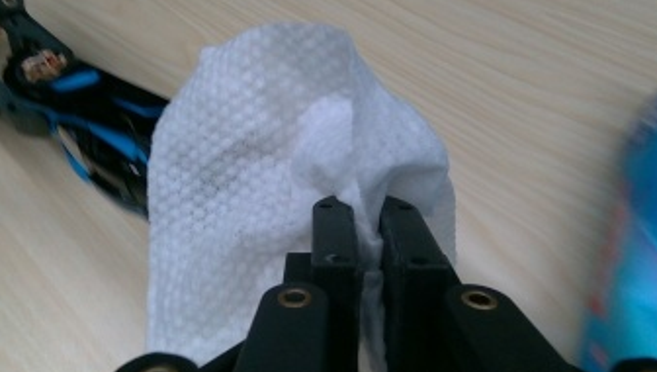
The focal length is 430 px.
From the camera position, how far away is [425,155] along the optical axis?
0.112 meters

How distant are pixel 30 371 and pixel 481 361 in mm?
183

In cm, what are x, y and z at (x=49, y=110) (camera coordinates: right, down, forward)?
(-10.6, -2.9, 15.9)

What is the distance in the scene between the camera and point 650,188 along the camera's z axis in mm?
154

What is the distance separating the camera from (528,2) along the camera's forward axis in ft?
0.955

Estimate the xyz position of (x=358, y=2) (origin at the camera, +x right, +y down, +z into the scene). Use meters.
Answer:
(0.020, -0.124, 0.292)

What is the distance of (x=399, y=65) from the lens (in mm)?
258

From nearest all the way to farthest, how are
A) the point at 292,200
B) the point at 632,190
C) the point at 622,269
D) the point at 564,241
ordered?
the point at 292,200
the point at 622,269
the point at 632,190
the point at 564,241

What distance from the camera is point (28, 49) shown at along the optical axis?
167 mm

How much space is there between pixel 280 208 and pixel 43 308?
0.135 m

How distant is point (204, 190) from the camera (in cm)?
12.5

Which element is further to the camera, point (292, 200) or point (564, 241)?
point (564, 241)

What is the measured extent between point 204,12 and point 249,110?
0.204m

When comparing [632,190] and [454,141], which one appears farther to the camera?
[454,141]

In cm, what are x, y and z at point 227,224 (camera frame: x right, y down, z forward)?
(-2.9, 1.1, 11.9)

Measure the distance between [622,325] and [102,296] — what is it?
0.194 m

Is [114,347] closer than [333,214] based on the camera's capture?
No

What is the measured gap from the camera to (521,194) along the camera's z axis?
20.7 centimetres

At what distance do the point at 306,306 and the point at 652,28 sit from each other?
1.040ft

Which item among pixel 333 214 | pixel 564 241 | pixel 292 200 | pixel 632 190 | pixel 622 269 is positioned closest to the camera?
pixel 333 214

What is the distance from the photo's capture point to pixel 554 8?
0.287m

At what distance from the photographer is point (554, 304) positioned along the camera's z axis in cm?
17.7

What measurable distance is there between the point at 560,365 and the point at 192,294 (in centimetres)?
9.2
